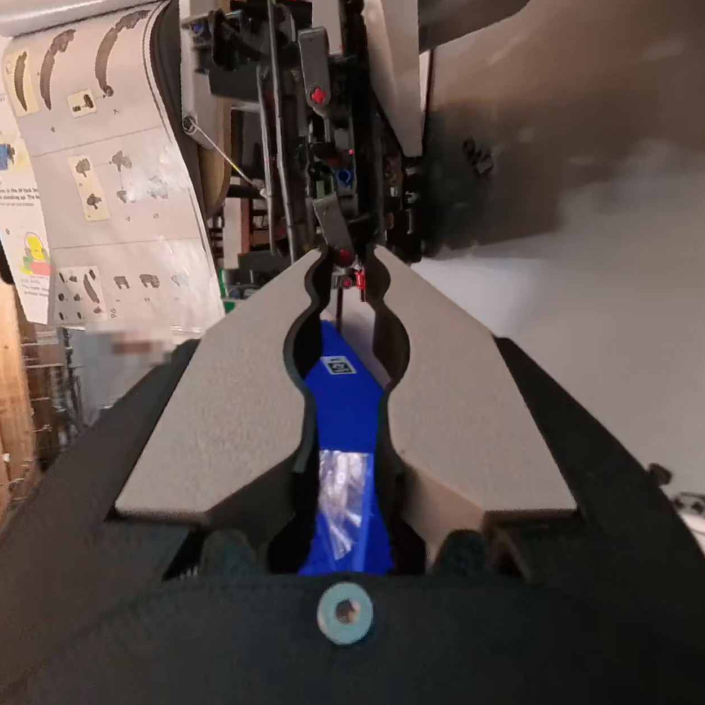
Q: Figure out whether point x=521, y=170 or point x=258, y=64 is nearer the camera.
A: point x=258, y=64
Q: Depth to point x=632, y=420, please. [m] Roughly is fine. Just the number.
A: 0.21
Q: Work out how far point x=521, y=170 is from point x=681, y=528. [m] Roughly is fine. Just the number.
A: 0.24
Q: Kindly provide the distance between point x=632, y=420 and point x=151, y=515. [m] Roughly is fine. Just the number.
A: 0.22
Q: If I'm looking through this camera, how far away is point x=681, y=528? [m] Roughly is fine. Just the number.
A: 0.06
Q: Camera distance of point x=370, y=700? [m] Roughly is fine. Just the number.
A: 0.05
Q: I'd like the distance from the camera to point x=151, y=515. [m] Roughly is fine. Just the number.
A: 0.07
Q: Could you check if point x=86, y=208 is closer to the camera than 0.54 m?
A: yes
